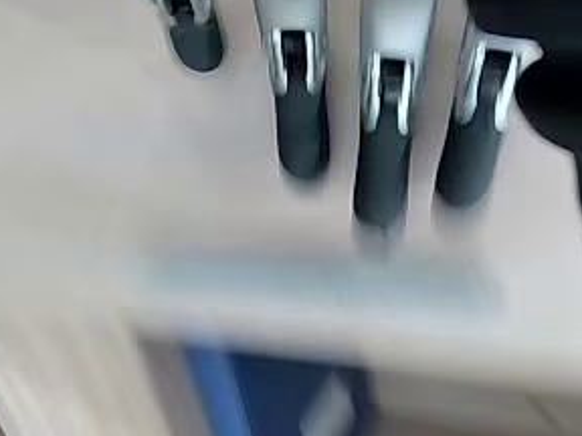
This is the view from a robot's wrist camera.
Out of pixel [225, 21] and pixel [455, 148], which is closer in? It looks like pixel [455, 148] is nearer.
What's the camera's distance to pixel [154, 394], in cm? Close to 44 cm.
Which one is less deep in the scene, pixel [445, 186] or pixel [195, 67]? Should be pixel [445, 186].
